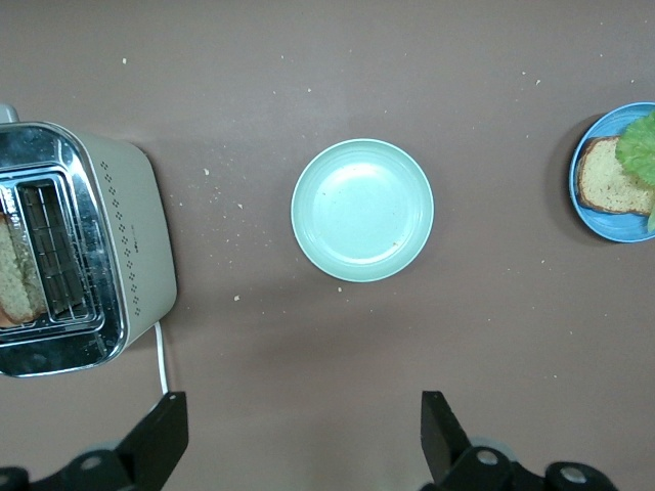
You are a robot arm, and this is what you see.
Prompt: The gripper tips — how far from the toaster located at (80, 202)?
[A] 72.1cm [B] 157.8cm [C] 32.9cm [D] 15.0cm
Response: [C] 32.9cm

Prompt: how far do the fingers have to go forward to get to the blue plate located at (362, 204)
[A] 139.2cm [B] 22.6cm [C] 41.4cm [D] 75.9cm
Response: [C] 41.4cm

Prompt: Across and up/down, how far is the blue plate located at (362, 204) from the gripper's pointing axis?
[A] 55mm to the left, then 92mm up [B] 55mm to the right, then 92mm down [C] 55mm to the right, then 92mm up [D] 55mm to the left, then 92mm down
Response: [C] 55mm to the right, then 92mm up

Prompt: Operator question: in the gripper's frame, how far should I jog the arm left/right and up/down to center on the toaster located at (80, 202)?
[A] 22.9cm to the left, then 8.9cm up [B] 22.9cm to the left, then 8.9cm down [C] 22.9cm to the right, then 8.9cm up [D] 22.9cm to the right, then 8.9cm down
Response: [A] 22.9cm to the left, then 8.9cm up

